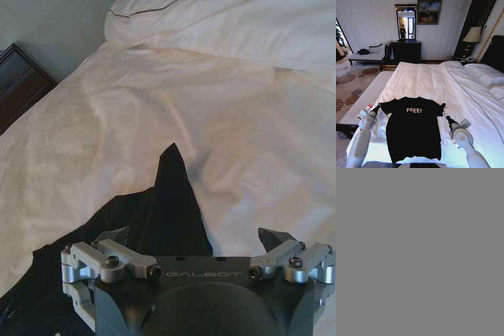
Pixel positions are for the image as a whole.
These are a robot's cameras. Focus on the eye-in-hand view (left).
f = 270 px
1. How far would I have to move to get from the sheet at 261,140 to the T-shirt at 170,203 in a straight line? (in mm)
around 142 mm
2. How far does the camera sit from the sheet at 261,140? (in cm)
around 34.9 cm
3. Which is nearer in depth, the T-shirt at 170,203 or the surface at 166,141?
the T-shirt at 170,203
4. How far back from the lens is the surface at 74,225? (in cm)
around 51.2 cm
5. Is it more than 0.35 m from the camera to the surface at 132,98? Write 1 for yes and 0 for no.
1
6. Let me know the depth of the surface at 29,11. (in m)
around 2.844 m
